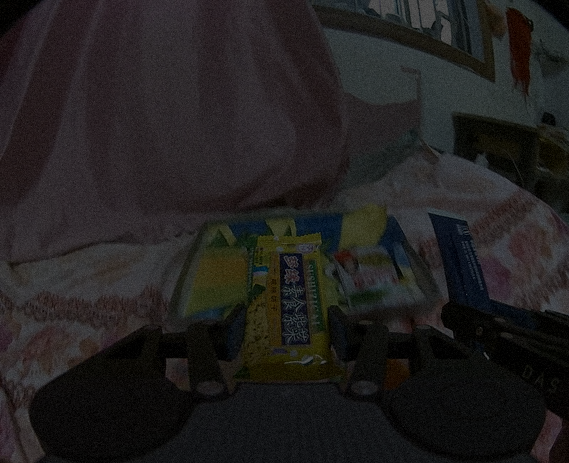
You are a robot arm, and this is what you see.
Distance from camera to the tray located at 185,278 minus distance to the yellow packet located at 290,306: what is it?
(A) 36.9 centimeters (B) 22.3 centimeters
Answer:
B
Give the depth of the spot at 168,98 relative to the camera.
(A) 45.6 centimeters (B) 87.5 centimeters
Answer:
A
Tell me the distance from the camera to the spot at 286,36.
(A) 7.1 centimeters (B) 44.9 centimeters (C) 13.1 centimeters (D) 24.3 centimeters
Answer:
B
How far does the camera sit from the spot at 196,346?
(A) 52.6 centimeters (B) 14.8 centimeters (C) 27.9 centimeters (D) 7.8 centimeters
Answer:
D
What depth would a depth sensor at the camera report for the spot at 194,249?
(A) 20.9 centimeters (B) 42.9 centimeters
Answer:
B
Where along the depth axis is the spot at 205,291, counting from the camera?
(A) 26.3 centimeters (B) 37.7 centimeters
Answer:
B
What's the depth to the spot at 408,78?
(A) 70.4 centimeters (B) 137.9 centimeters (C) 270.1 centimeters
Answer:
A
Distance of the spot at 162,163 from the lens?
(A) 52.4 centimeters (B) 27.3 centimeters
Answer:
A
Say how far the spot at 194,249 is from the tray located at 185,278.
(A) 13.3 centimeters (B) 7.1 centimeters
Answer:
B
